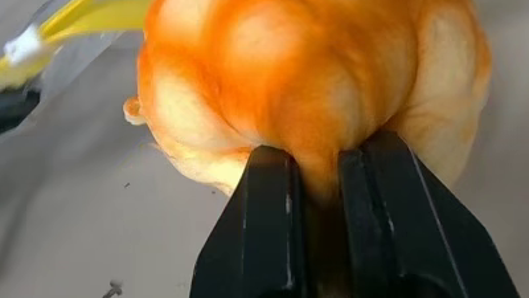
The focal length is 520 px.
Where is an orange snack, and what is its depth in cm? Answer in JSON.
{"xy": [307, 45], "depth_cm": 7.6}
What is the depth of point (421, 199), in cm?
6.9
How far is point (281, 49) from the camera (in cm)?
7.7
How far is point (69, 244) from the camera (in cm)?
20.4
